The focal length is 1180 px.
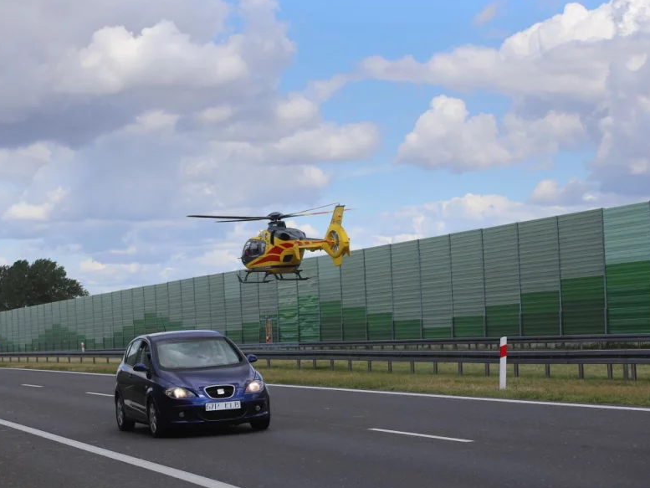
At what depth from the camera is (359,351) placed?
34.8 meters

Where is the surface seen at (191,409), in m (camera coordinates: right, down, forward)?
(-1.88, 2.34, 16.58)

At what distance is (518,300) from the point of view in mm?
37739

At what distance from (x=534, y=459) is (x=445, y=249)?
28998 millimetres

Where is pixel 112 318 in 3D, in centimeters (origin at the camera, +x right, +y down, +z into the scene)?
(-1291, 453, 7103)

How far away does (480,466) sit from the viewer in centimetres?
1239

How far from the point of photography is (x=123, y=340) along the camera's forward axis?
226 ft

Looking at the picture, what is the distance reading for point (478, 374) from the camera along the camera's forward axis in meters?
31.1

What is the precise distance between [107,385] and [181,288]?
28.9 m

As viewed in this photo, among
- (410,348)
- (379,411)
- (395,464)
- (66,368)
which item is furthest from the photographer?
(66,368)

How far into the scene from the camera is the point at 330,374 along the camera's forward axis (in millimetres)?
34227

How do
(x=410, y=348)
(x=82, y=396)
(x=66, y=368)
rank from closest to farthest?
1. (x=82, y=396)
2. (x=410, y=348)
3. (x=66, y=368)

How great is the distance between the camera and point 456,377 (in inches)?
1155

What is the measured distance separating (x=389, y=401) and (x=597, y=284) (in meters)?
13.4

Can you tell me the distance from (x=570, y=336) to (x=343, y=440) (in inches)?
795

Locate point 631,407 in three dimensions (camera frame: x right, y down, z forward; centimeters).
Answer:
(487, 260, 1902)

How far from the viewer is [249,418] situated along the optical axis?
667 inches

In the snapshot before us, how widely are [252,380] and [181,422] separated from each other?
1214 mm

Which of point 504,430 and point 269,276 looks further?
point 269,276

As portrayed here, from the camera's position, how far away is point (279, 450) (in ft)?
48.0

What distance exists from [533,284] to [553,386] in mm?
12835

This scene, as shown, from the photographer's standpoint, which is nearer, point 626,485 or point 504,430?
point 626,485
